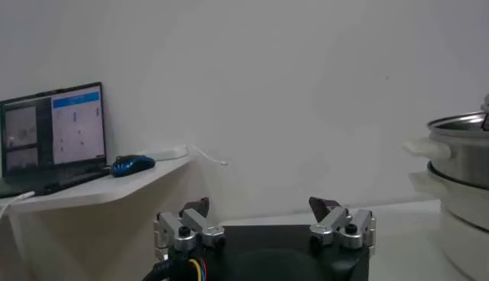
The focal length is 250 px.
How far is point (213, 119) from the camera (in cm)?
68.2
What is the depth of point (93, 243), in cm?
77.0
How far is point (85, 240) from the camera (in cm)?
77.3
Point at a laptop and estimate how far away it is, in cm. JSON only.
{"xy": [51, 121], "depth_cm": 71.0}
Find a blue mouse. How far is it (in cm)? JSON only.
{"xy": [130, 164], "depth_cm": 49.3}
